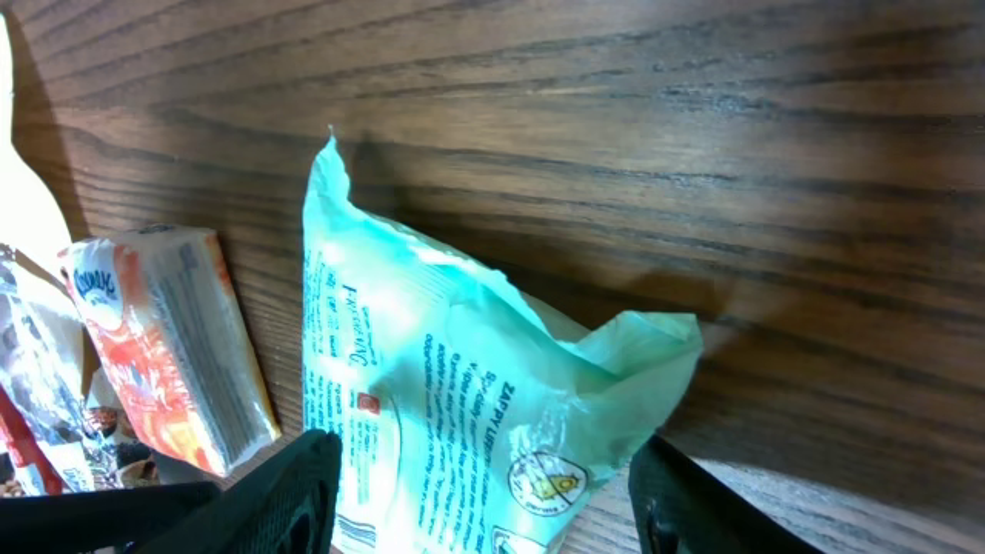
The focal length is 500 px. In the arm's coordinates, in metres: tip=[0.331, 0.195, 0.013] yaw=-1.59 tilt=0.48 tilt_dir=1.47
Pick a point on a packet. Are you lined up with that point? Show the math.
Packet: pixel (148, 285)
Going straight down, the gripper lands at: (487, 458)
Error right in the image ≈ -0.103 m
Error up in the image ≈ 0.015 m
Image right, in the arm's axes = (cos(yaw), sin(yaw)) = (cos(-1.59), sin(-1.59)) = (-0.019, -1.000)
Image up, in the arm's axes = (-sin(yaw), cos(yaw)) = (1.000, -0.019)
Move = error right · image right + error up · image up = -0.103 · (-0.019, -1.000) + 0.015 · (1.000, -0.019) = (0.017, 0.103) m
New position = tip + move = (0.331, 0.195) + (0.017, 0.103) = (0.348, 0.298) m
Length of the move = √(0.017² + 0.103²) = 0.104 m
Lined up (within 0.02 m)? 0.104 ≥ 0.02, so no
